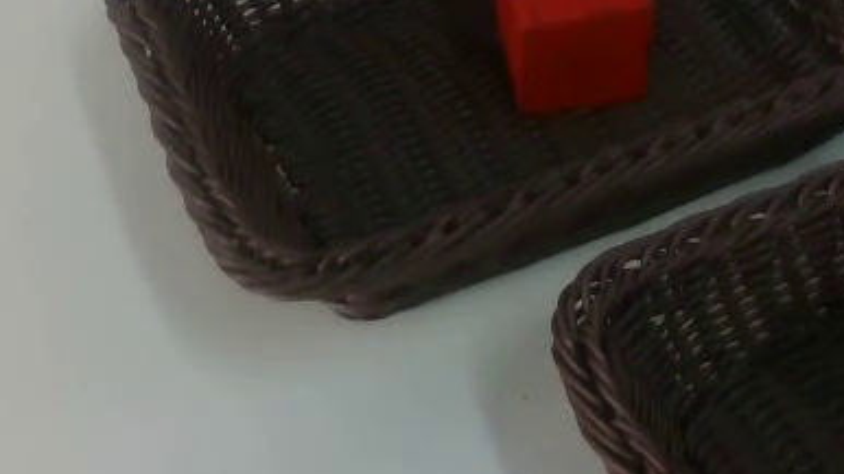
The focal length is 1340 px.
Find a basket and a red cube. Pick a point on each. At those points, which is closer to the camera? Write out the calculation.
Basket: pixel (305, 18), depth ~ 54.5 cm
Red cube: pixel (576, 14), depth ~ 47.3 cm
Compare the depths: 47.3 < 54.5
Closer to the camera: red cube
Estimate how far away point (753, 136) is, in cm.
44.5
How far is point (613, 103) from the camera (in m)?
0.516
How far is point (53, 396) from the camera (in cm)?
47.5
